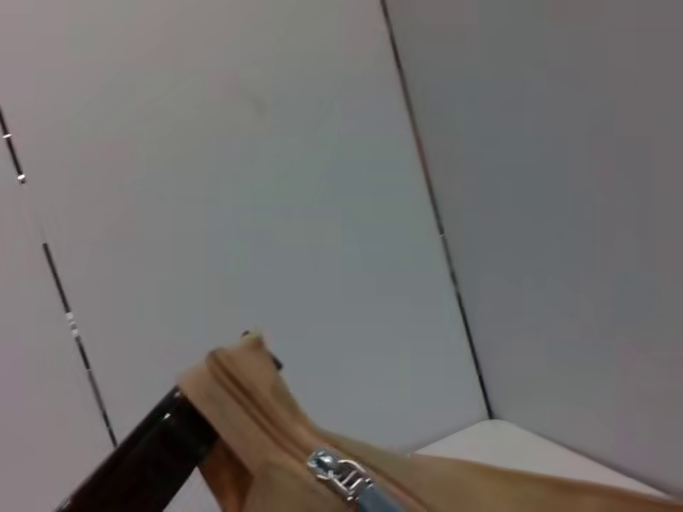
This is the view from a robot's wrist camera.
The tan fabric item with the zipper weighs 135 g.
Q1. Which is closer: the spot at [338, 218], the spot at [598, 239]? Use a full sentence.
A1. From the camera's viewpoint, the closer of the spot at [338, 218] and the spot at [598, 239] is the spot at [598, 239].

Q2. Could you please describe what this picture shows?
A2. A tan fabric item with a zipper hangs from a dark, shiny gripper finger in front of plain pale grey panels with dark gaps between them.

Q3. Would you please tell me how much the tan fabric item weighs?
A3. It weighs 135 g.

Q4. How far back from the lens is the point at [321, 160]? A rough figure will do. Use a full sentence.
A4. The range from the camera to the point at [321, 160] is 67 centimetres.

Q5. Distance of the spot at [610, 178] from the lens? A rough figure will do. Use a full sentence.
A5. The spot at [610, 178] is at a depth of 52 centimetres.

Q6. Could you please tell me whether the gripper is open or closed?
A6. It appears to be closed on the fabric, though the gripper is only partly in view.

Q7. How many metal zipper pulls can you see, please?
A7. There is one metal zipper pull visible.

